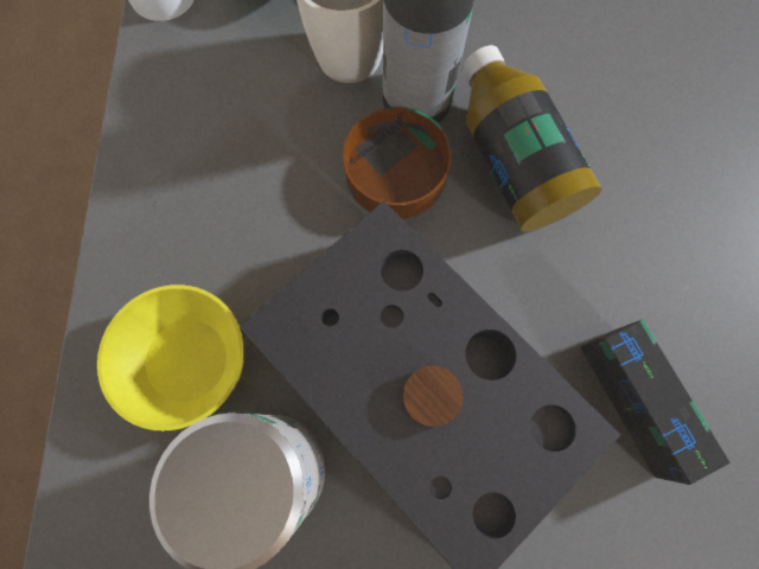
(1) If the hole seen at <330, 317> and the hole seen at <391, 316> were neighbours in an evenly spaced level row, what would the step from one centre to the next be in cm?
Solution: 3.8
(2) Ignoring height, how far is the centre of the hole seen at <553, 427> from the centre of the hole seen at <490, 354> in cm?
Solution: 5.5
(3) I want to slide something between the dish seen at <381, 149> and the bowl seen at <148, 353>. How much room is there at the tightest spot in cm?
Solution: 12.3
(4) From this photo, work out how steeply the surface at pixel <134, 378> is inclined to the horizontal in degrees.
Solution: 47
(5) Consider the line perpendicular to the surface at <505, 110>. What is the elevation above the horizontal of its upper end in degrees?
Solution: 62
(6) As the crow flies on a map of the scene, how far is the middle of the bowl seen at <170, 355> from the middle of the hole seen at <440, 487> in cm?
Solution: 18.9
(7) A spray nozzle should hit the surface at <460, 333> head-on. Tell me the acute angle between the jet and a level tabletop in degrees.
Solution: 90
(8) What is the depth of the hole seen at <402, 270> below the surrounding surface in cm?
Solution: 1.5
